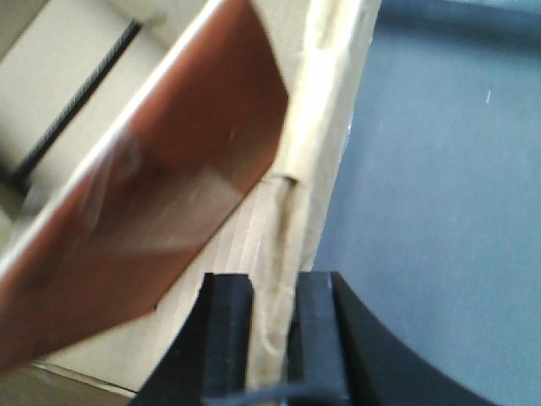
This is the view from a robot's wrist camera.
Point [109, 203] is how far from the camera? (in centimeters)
13.5 centimeters

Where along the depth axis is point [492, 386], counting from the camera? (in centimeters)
45.8 centimeters

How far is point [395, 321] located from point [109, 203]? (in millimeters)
451 millimeters

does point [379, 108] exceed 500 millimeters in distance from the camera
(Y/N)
Y

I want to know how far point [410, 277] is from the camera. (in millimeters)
535 millimeters

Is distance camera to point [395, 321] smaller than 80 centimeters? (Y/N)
Y

